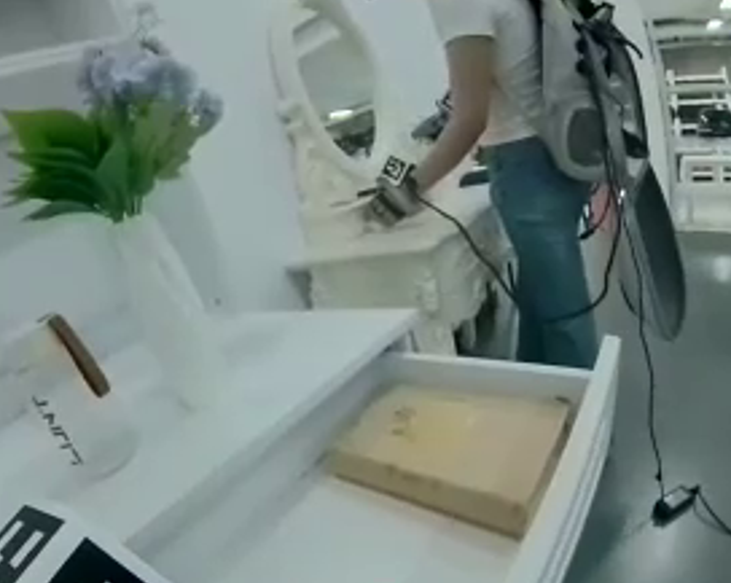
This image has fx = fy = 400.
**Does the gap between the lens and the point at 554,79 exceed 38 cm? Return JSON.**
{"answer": true}

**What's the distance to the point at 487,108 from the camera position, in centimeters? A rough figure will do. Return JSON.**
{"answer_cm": 98}

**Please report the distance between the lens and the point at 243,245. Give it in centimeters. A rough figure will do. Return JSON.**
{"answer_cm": 105}

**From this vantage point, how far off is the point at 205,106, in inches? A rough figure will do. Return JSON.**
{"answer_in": 15}

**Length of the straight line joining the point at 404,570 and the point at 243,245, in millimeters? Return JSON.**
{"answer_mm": 911}

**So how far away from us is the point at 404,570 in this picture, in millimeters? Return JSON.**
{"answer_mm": 296}

